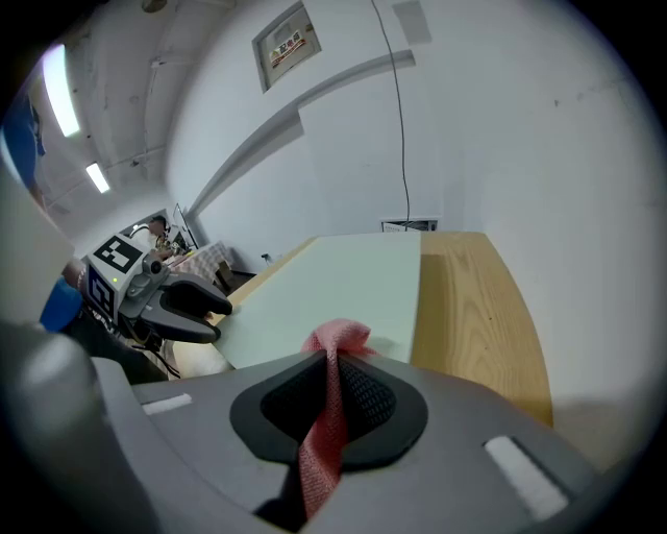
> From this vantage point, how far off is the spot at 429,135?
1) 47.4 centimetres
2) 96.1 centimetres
1)
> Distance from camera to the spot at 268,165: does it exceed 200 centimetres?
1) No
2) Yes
1)
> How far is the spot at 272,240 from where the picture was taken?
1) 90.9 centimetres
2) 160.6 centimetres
2)
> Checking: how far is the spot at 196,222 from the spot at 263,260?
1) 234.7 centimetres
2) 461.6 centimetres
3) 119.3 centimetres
1)
